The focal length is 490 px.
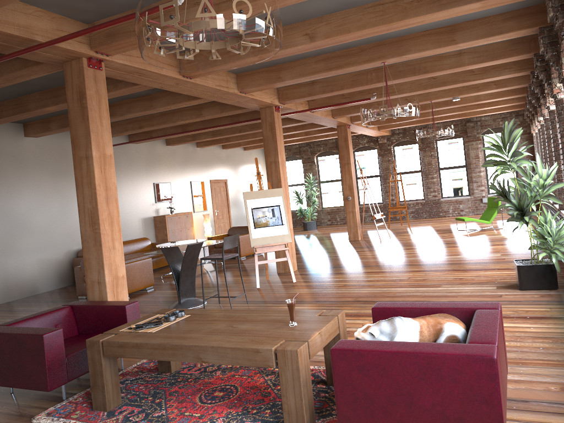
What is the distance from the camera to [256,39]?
304 centimetres

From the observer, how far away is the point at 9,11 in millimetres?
4155

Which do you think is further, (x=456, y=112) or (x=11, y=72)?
(x=456, y=112)

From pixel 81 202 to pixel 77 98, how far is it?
1069mm

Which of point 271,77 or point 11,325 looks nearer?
point 11,325

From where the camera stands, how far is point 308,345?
307 centimetres

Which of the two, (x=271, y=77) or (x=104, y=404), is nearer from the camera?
(x=104, y=404)

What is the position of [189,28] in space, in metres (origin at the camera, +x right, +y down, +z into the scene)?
(-0.44, -0.77, 2.35)

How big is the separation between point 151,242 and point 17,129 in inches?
162

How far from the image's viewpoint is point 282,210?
8281mm

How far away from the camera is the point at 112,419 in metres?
3.46

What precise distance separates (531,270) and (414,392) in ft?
13.3

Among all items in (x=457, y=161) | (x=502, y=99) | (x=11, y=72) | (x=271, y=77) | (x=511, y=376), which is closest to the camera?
(x=511, y=376)

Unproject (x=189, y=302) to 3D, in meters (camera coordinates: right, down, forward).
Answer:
(-1.32, 1.62, 6.93)

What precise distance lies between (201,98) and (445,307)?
5.61m

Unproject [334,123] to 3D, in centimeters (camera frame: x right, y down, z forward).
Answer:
(132, -166, 1238)

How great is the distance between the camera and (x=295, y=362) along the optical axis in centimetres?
292

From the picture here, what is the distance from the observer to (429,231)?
13405 mm

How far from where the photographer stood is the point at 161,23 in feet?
7.82

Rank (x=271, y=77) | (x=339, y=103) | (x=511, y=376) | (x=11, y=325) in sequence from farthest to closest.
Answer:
(x=339, y=103), (x=271, y=77), (x=11, y=325), (x=511, y=376)

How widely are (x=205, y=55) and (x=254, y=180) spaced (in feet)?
49.4

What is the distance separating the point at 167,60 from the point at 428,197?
15008 mm

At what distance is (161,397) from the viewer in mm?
3760
